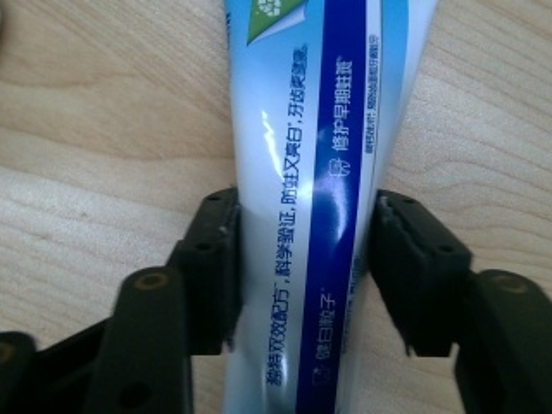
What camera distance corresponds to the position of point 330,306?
77 mm

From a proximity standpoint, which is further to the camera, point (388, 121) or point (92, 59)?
point (92, 59)

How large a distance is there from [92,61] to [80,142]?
24 mm

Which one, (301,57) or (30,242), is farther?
(30,242)

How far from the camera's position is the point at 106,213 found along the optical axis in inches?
4.42

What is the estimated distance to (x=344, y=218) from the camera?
0.077m

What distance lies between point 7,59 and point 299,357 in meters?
0.113

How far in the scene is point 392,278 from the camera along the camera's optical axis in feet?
0.262

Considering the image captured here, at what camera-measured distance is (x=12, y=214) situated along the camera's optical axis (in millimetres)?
111

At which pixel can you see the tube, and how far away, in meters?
(318,130), 0.078 meters

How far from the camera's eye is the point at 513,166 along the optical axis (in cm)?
11.7

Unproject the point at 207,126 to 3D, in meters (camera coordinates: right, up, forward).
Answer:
(-0.020, 0.024, 0.111)

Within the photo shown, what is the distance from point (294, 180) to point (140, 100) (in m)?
0.059

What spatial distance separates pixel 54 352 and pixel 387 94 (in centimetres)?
8.0

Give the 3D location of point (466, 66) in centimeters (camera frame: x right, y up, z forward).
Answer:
(5.8, 4.3, 11.3)

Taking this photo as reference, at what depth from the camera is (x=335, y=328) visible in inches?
3.02

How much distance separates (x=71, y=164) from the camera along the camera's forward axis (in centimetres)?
11.0
